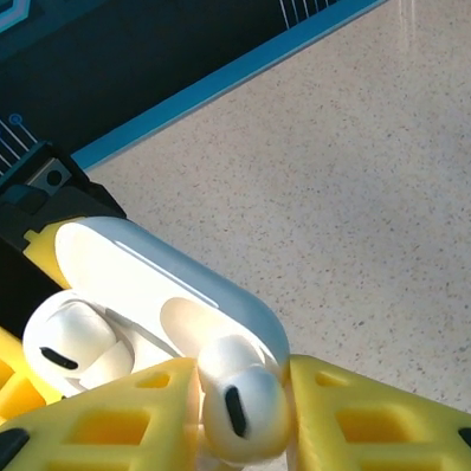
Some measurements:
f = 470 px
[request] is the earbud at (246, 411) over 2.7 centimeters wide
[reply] No
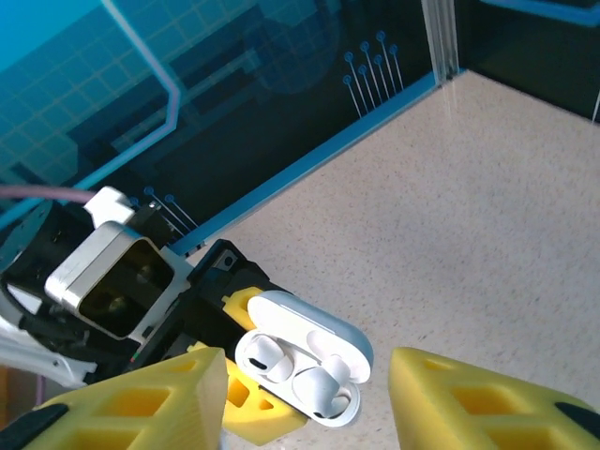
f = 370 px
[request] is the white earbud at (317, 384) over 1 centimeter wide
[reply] Yes
